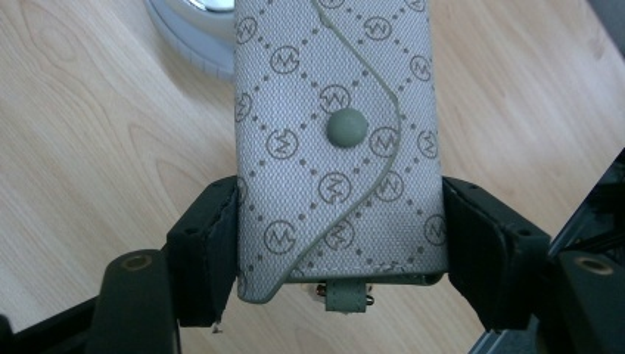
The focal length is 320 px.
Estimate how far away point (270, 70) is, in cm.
8.7
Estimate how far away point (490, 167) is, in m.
0.290
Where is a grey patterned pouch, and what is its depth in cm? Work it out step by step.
Position in the image: (341, 219)
Endpoints: (238, 151), (436, 147)
Size in pixels = sqrt((436 - 238)**2 + (151 - 147)**2) = 198 px
Actual size ~ 5.4 cm
Depth = focal length * actual size / size in pixels = 320 * 5.4 / 198 = 8.7 cm
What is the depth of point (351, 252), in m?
0.083
